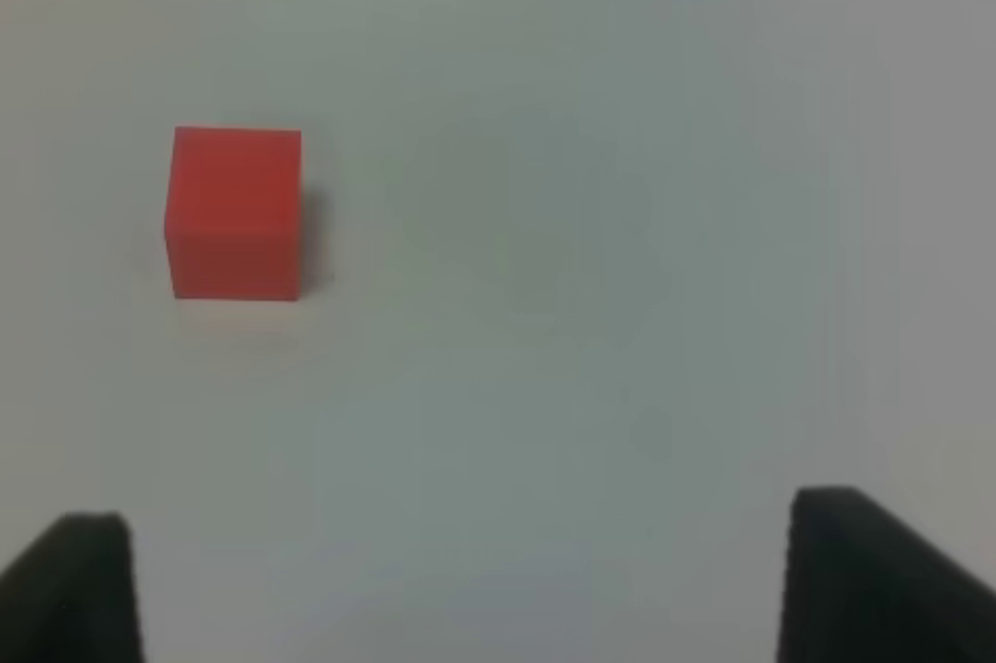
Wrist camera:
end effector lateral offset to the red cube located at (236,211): Left: 5 cm
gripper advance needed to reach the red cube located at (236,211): 26 cm
